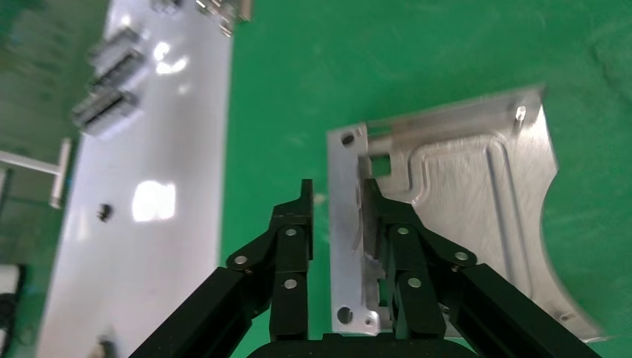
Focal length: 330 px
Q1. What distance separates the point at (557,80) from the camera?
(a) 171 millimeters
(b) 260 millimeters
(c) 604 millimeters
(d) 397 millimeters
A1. a

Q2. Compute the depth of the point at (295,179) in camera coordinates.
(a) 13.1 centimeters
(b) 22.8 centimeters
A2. b

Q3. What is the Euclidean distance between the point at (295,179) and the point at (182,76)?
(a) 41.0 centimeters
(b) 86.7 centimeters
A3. a

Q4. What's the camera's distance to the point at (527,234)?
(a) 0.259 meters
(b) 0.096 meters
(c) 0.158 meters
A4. c

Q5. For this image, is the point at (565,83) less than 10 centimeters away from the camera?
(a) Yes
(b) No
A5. b

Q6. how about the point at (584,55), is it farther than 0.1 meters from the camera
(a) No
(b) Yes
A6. b

